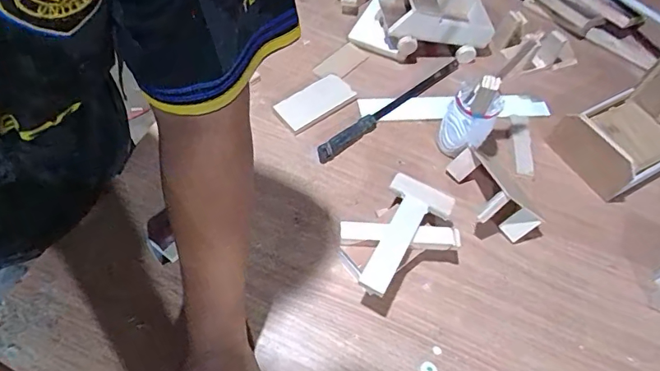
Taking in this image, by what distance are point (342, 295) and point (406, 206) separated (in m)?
0.131

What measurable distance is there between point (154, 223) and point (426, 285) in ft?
1.138

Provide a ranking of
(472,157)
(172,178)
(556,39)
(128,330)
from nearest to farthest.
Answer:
1. (172,178)
2. (128,330)
3. (472,157)
4. (556,39)

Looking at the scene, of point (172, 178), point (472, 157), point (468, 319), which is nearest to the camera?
point (172, 178)

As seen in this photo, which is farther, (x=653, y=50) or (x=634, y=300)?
(x=653, y=50)

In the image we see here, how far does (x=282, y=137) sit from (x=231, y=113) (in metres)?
0.317

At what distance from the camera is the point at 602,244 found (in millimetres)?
632

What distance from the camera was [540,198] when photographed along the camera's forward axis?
2.137 feet

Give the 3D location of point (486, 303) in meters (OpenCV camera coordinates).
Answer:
(0.186, 0.143, 0.570)

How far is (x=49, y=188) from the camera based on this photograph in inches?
18.13

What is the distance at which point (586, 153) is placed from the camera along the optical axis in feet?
2.208

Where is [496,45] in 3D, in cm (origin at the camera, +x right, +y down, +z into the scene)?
(26.8, -22.6, 77.5)

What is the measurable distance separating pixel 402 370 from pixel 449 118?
322mm

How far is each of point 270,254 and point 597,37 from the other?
0.674 metres

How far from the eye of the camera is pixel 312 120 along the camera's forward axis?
2.257 feet

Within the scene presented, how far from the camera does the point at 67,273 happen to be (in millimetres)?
525

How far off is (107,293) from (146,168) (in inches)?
6.84

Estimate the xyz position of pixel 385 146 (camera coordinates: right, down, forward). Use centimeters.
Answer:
(7.8, -5.6, 68.2)

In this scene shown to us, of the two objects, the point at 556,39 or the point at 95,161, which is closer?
the point at 95,161

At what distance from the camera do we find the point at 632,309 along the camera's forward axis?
0.583m

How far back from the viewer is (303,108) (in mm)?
688

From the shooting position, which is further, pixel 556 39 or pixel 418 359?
pixel 556 39

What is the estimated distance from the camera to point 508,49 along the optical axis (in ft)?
2.560
